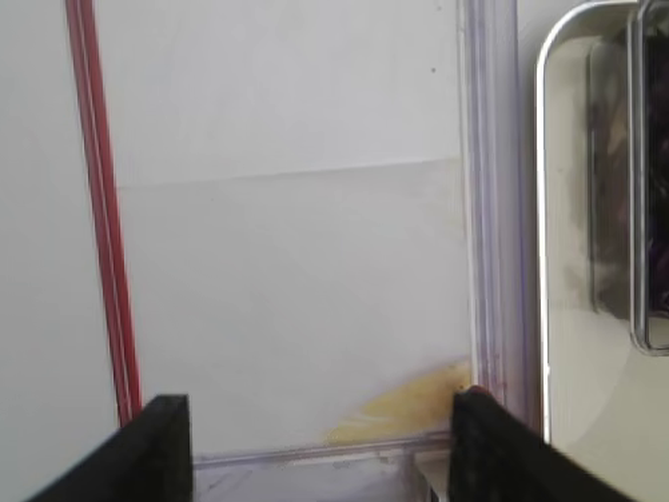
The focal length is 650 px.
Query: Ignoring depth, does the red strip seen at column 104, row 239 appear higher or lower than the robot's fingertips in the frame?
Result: higher
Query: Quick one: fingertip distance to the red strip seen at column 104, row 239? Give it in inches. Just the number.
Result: 7.7
